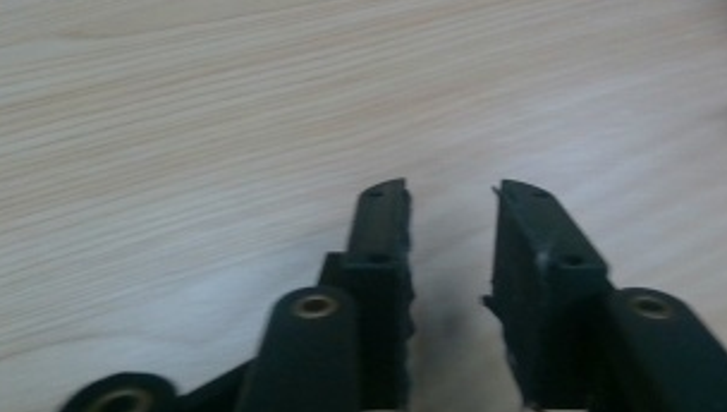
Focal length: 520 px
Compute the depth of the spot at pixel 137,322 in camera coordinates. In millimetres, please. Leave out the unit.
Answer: 123
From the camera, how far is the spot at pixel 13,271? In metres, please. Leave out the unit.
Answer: 0.131
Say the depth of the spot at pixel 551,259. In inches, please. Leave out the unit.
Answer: 2.9
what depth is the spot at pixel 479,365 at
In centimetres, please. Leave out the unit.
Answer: 11.3
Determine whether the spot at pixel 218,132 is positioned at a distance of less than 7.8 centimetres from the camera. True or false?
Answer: False
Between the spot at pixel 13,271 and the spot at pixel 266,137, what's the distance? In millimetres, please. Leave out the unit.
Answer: 69
